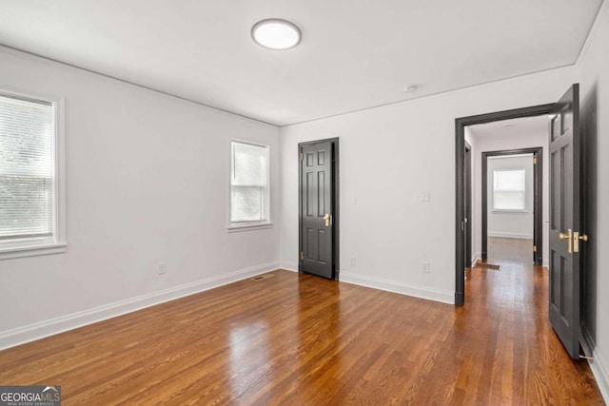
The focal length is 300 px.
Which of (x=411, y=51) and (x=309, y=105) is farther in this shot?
(x=309, y=105)

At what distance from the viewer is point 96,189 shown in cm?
306

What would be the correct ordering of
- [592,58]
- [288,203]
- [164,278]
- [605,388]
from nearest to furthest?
[605,388], [592,58], [164,278], [288,203]

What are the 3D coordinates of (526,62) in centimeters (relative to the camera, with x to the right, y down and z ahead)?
(210, -133, 281)

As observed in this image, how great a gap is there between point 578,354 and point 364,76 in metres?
3.01

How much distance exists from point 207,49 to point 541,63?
311 cm

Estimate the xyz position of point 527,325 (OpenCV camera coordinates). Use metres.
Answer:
(2.20, 1.21, 2.94)

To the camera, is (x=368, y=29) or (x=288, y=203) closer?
(x=368, y=29)

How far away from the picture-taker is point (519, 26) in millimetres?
2232

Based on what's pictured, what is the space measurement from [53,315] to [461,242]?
4.28 metres

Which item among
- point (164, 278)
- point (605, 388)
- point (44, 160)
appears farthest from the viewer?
point (164, 278)

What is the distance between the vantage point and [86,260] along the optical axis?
2.99m

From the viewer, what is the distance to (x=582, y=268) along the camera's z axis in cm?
249

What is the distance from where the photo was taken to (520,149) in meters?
5.62

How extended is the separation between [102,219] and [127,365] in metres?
1.58

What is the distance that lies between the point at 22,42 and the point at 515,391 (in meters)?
4.53

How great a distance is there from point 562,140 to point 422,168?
1.45 meters

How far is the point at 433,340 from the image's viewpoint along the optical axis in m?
2.62

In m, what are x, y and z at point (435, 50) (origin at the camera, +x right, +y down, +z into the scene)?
(1.14, -1.33, 2.60)

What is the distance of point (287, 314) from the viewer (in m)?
3.24

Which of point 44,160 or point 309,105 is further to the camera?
point 309,105

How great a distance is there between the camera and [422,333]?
2.77 m

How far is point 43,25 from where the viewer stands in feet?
7.27
